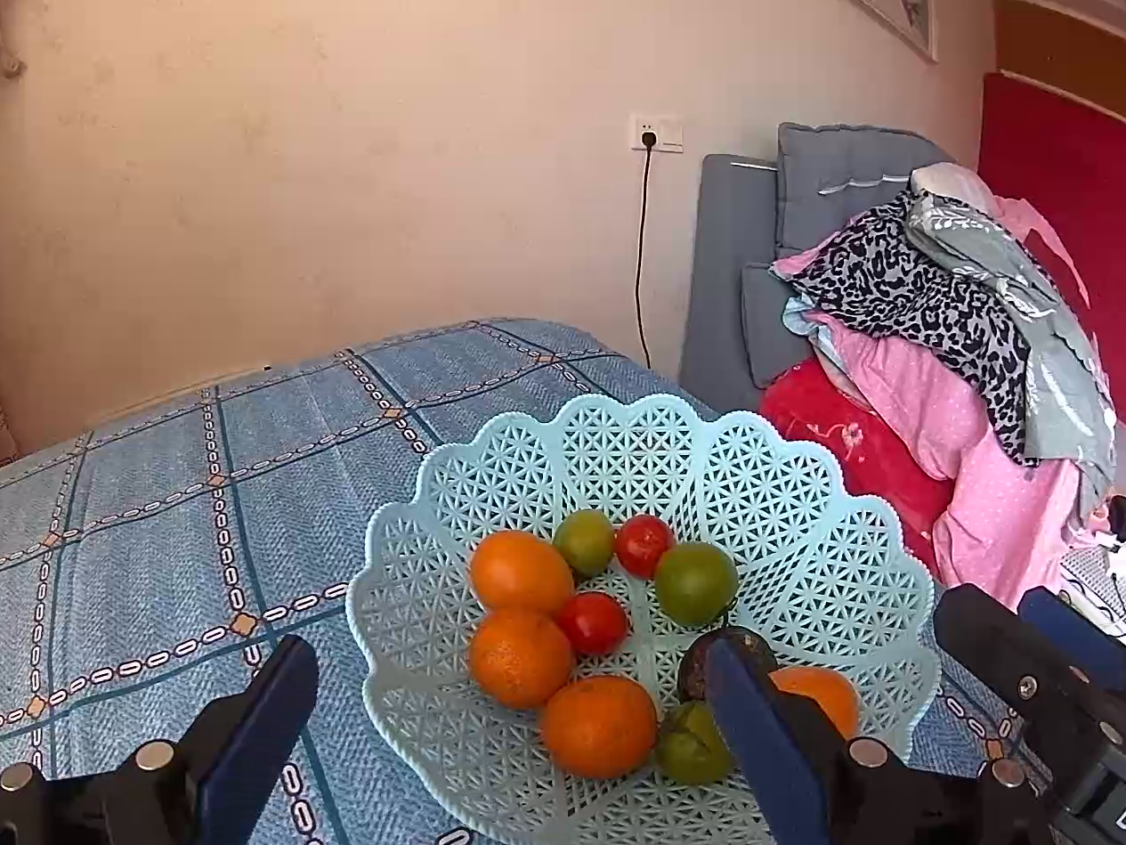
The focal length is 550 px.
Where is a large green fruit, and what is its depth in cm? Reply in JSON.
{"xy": [698, 580], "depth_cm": 20.4}
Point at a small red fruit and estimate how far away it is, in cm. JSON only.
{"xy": [594, 625], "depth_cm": 20.2}
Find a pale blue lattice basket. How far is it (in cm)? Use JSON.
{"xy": [831, 585], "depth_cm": 20.3}
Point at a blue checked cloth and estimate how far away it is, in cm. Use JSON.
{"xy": [55, 613], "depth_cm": 22.1}
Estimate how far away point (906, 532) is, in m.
0.976
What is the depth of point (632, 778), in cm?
16.9
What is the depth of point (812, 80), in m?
1.144
